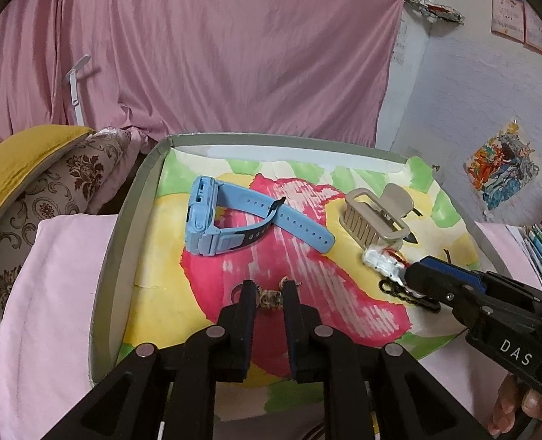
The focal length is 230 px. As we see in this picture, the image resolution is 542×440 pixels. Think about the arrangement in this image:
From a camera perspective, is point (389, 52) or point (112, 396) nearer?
point (112, 396)

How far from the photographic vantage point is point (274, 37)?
745 millimetres

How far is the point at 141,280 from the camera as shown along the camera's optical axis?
12.7cm

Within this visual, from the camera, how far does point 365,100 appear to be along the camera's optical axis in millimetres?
972

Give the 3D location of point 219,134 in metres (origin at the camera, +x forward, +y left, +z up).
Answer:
(0.243, 0.058, 0.097)

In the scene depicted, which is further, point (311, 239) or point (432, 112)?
point (432, 112)

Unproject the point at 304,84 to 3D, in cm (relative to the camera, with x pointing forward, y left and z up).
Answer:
(91.5, -15.5, 62.3)

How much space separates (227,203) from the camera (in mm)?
178

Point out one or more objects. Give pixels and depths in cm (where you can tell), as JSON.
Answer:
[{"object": "white glossy charm", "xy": [381, 261], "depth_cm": 15.6}, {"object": "small brown woven ornament", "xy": [270, 300], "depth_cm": 12.6}, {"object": "grey-rimmed tray", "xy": [117, 265], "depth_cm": 10.9}, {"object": "blue watch", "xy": [212, 223]}, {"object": "black chain", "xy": [403, 296]}, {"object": "yellow cushion", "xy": [22, 164]}]

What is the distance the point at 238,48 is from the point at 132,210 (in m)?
0.958

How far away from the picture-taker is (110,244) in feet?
0.350

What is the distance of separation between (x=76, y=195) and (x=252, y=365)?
1.904ft

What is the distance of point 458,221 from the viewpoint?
0.716 feet

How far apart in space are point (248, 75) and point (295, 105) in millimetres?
261

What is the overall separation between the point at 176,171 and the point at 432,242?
27.9 centimetres

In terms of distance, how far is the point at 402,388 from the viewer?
4.5 centimetres

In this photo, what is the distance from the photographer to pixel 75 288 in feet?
0.372
